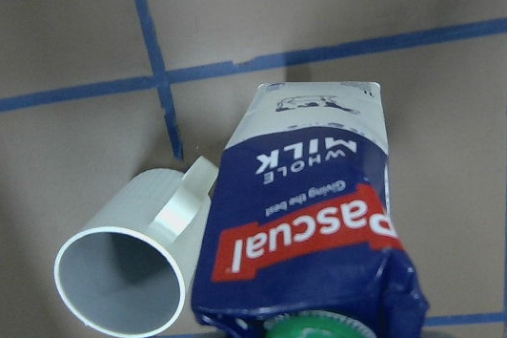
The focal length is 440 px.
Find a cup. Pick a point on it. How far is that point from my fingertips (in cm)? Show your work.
Where the fingertips would meet: at (304, 313), depth: about 16.0 cm
Cup: at (123, 271), depth: about 32.1 cm
Forward = object depth - fingertip depth = 32.1 - 16.0 = 16.1 cm
Right of the fingertips: about -12.1 cm
Down from the fingertips: about 3.1 cm
Total distance = sqrt(forward^2 + right^2 + down^2) = sqrt(16.1^2 + (-12.1)^2 + 3.1^2) = 20.4 cm
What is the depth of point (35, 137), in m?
0.342
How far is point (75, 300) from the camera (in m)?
0.281
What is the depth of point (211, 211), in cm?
15.2
